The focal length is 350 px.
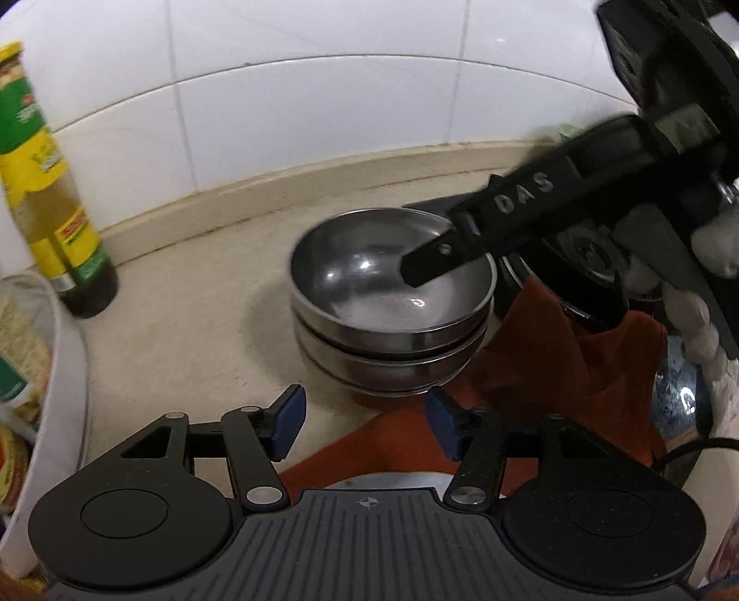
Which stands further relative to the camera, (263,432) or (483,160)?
(483,160)

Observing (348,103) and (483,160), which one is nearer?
(348,103)

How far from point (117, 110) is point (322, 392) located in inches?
12.02

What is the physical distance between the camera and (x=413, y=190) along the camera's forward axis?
16.04 inches

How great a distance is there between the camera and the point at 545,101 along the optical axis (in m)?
0.42

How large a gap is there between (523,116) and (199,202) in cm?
47.2

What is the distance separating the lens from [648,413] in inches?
7.74

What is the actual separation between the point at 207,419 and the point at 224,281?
0.433 feet

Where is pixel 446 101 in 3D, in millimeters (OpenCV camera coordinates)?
(100, -266, 365)

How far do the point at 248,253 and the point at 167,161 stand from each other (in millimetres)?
129

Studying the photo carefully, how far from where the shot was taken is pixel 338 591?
0.04 metres

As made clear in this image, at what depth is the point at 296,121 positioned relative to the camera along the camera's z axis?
311 mm

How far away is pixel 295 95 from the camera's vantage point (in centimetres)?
28.9

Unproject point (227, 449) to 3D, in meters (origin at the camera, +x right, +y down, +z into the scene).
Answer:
(-0.034, 0.033, 0.076)

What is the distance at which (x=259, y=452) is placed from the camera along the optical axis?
76 millimetres

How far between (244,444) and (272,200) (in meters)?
0.32

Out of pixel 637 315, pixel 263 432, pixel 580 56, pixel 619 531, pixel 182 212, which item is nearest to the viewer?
pixel 619 531

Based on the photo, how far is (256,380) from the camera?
232 millimetres

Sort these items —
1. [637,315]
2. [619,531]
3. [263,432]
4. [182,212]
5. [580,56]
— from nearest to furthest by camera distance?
1. [619,531]
2. [263,432]
3. [637,315]
4. [182,212]
5. [580,56]

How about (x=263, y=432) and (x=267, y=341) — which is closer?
(x=263, y=432)

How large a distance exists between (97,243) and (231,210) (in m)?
0.15

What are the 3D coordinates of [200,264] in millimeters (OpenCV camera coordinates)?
(-161, -49, 305)

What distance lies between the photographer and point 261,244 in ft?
1.07
